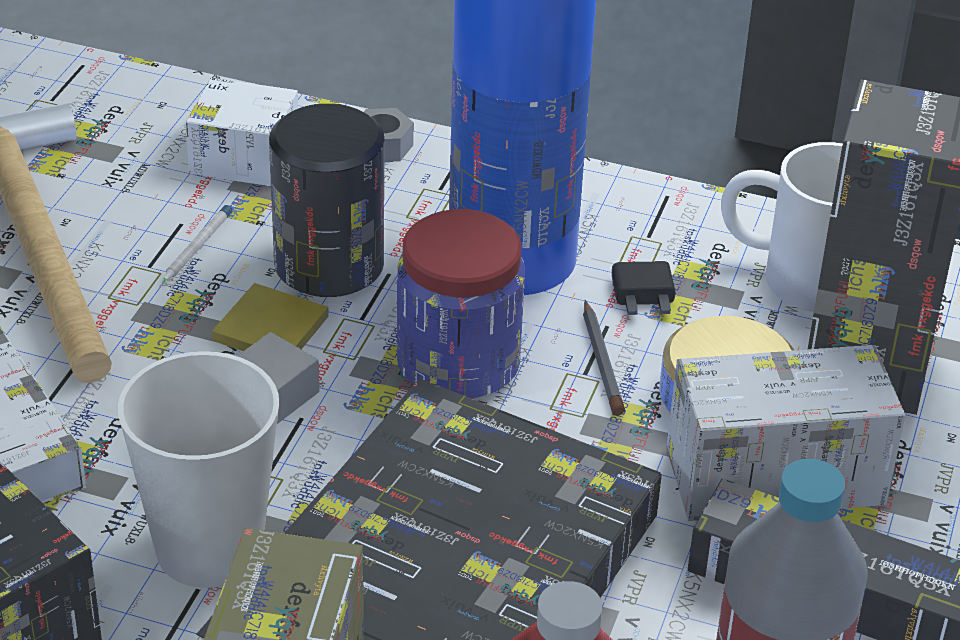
What's the front-to-back distance from the cup at (200, 487) to the pencil at (603, 360), relative to the camera in m? Return JSON. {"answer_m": 0.21}
Of point (157, 453) and the plug at (643, 285), which sits deeper in the scene? Return JSON. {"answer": "plug at (643, 285)"}
I'd like to know which is nearer the camera: point (731, 210) or point (144, 543). Return JSON. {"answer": "point (144, 543)"}
Estimate the camera's range to the jar at (460, 302). Report lengths in m. Return JSON. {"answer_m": 1.28}
What's the range from the camera to point (368, 510) in m? Return JSON. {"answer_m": 1.21}
Depth estimate for point (148, 316), please. Report lengths in m. Return JSON. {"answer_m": 1.39}
What's the depth of point (150, 439) in this frame in m? Return JSON. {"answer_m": 1.20}
